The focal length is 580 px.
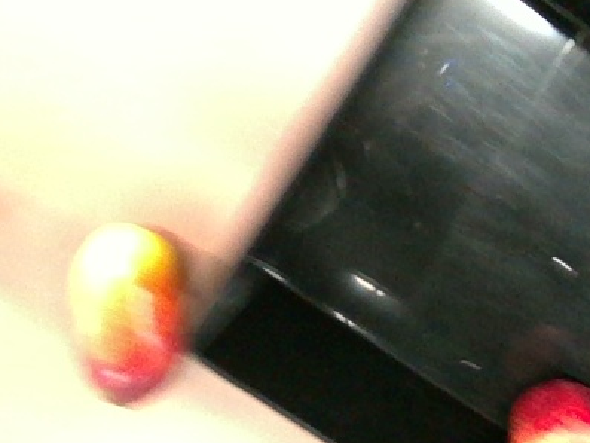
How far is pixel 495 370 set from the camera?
0.353 meters

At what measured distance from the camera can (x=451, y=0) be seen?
300 mm

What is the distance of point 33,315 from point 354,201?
0.825 ft

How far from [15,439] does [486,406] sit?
368mm

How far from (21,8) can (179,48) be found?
9.9cm

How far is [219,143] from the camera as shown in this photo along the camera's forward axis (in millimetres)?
356

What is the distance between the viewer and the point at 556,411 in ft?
1.009

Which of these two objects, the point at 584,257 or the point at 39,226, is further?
the point at 39,226

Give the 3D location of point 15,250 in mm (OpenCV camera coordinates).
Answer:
(-192, 21, 414)

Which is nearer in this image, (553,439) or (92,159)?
(553,439)

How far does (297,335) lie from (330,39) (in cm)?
16.9

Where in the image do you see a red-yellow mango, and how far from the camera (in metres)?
[127, 311], 0.355 metres

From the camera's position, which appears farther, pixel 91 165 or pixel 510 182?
pixel 91 165

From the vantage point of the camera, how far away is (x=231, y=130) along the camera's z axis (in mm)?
351

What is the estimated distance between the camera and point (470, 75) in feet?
1.009

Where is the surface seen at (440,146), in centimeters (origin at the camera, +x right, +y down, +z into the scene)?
(8.3, -4.2, 32.2)

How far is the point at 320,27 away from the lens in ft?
1.054

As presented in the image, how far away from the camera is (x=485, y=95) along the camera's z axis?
0.309 metres
